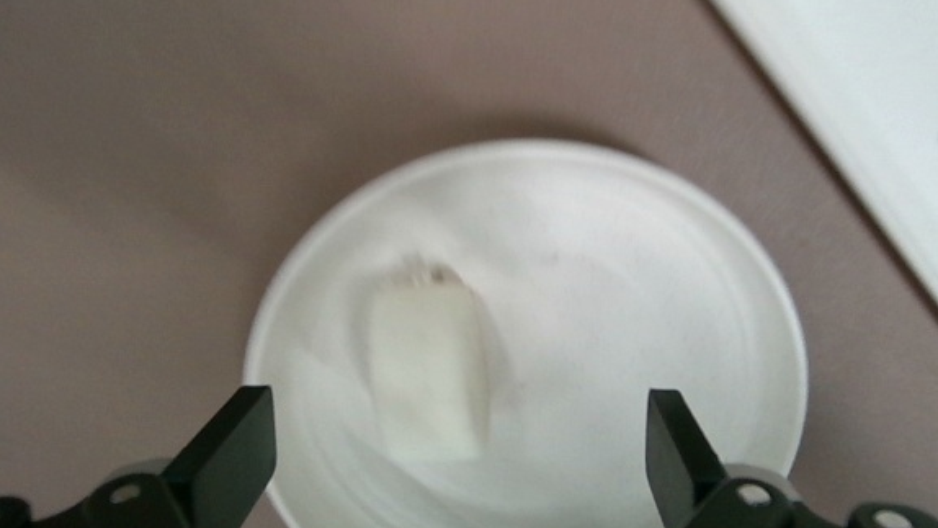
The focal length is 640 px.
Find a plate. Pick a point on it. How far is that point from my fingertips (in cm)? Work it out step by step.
Where the fingertips would meet: at (460, 426), depth ≈ 16.4 cm
Plate: at (620, 285), depth ≈ 23.6 cm
Ahead = object depth - fingertip depth = 23.6 - 16.4 = 7.2 cm
Right of the fingertips ≈ 5.5 cm
Down from the fingertips ≈ -2.6 cm
Straight-line distance = √(ahead² + right² + down²) = √(7.2² + 5.5² + (-2.6)²) = 9.4 cm
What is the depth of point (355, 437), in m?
0.246
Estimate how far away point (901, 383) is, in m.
0.253
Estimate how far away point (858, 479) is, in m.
0.264
